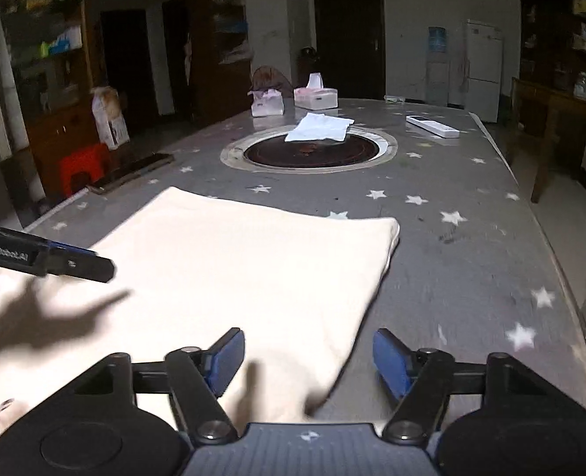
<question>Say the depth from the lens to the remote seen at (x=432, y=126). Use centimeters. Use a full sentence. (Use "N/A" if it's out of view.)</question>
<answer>Looking through the camera, the remote seen at (x=432, y=126) is about 62.2 centimeters away.</answer>
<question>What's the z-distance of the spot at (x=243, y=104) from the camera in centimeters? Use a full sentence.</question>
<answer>The spot at (x=243, y=104) appears at a camera distance of 404.2 centimeters.</answer>
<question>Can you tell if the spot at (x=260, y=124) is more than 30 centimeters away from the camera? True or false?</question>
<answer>True.</answer>
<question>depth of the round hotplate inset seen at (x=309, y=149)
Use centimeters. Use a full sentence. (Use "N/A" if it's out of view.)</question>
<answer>The distance from the camera to the round hotplate inset seen at (x=309, y=149) comes out to 56.2 centimeters.</answer>
